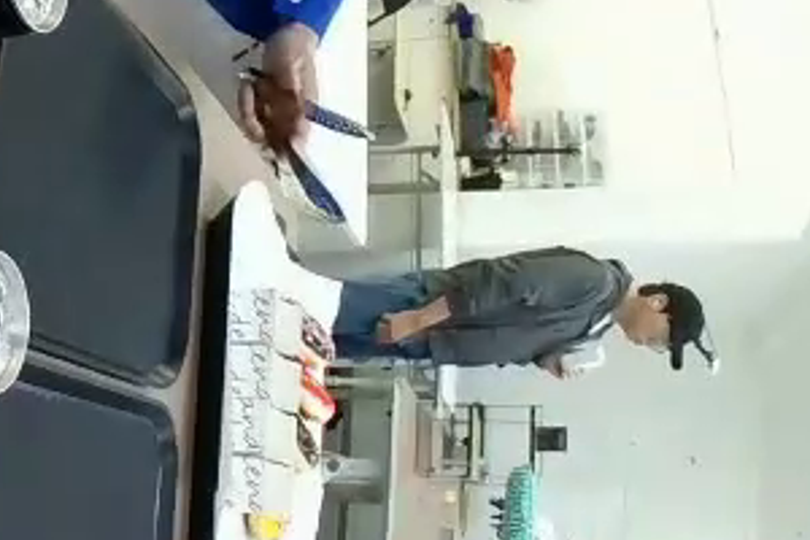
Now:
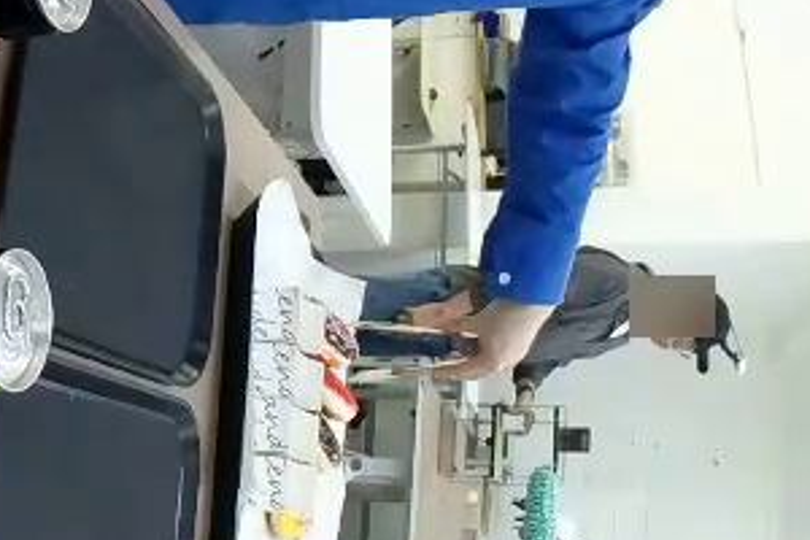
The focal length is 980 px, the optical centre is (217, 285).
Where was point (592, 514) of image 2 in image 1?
[569, 513]
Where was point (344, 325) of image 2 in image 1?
[320, 326]
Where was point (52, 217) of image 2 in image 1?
[28, 219]
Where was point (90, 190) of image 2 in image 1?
[66, 191]
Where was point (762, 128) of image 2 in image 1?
[737, 127]
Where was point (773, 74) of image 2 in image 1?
[748, 73]
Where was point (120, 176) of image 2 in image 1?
[95, 178]
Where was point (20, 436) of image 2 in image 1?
out of view
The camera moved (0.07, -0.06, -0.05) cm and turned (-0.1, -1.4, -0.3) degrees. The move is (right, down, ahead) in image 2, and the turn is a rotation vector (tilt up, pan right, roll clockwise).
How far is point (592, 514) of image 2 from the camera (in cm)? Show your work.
Same point in image 1: (569, 513)
Lens distortion: too large to triangulate
Depth by eye ~ 509.6 cm
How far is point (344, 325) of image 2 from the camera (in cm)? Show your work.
Same point in image 1: (320, 326)
Lens distortion: small
Corrected for the turn = (320, 326) rotated by (0.1, 1.4, 0.3) degrees = (344, 325)
Parallax in x = 344 - 344 = 0 px, too small to triangulate
Depth by eye ~ 113.9 cm
